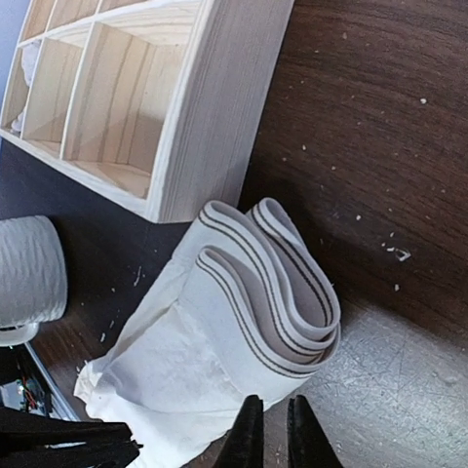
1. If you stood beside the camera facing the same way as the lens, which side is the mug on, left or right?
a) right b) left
b
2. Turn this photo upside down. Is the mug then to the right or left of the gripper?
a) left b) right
b
